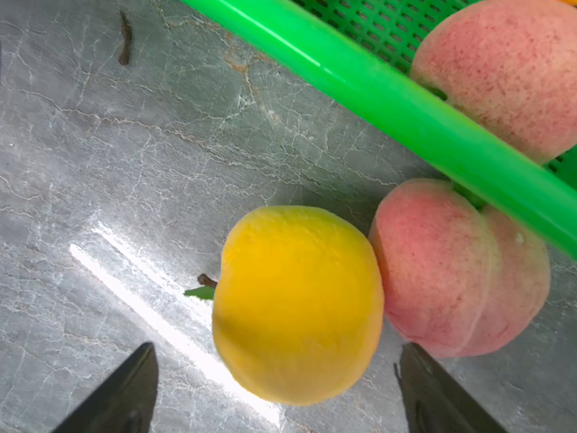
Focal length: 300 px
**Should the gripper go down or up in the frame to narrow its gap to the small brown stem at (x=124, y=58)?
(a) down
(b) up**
b

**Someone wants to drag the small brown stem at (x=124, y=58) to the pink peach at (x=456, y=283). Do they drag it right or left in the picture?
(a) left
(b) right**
b

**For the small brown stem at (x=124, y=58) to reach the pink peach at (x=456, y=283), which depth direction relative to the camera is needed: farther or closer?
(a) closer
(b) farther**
a

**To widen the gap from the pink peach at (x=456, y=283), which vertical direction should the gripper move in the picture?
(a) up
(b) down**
b

